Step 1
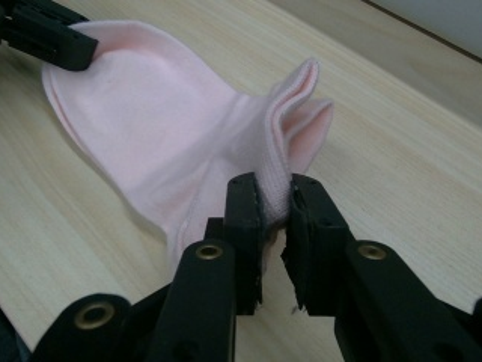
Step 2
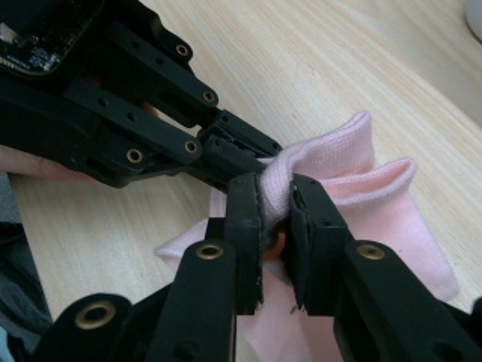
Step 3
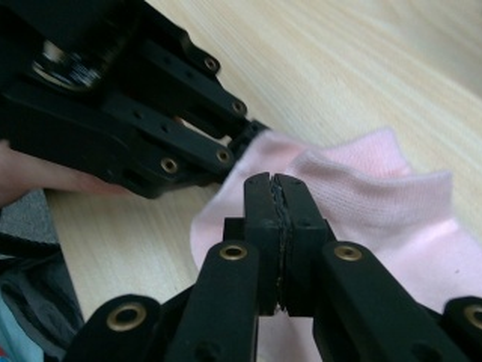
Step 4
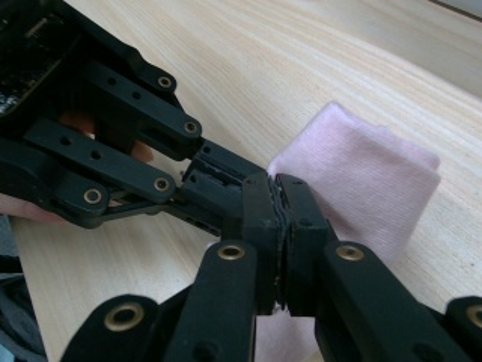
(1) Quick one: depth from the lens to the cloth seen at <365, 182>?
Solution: 8.6 centimeters
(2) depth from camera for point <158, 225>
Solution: 16.6 centimeters
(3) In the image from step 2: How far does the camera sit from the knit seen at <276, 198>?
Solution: 9.5 centimeters
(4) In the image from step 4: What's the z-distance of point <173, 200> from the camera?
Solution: 11.9 centimeters
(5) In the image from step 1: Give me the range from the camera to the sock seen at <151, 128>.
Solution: 17.6 centimeters
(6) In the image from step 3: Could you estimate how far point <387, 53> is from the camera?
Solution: 19.5 centimeters
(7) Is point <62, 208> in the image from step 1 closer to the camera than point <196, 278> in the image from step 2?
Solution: No
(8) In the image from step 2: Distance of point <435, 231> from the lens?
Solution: 15.1 centimeters
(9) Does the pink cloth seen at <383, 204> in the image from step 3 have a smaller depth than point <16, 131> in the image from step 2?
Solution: No
